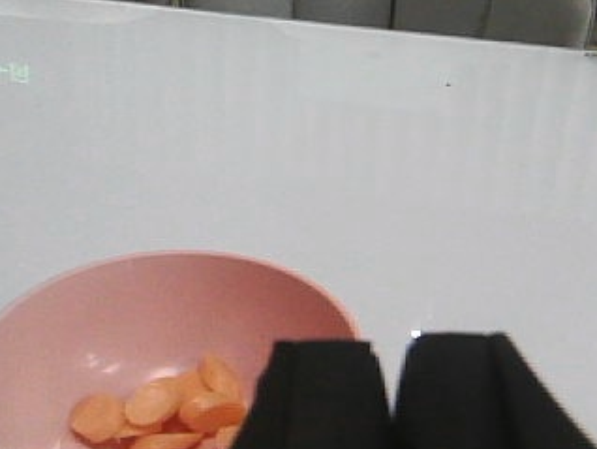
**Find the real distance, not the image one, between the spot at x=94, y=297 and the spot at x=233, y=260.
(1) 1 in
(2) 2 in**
2

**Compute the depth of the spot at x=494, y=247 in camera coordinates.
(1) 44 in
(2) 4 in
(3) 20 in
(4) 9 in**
3

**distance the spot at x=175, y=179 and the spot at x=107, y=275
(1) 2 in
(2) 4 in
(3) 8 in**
3

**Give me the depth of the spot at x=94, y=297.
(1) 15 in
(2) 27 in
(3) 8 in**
1

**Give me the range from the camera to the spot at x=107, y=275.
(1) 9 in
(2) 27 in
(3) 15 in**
3

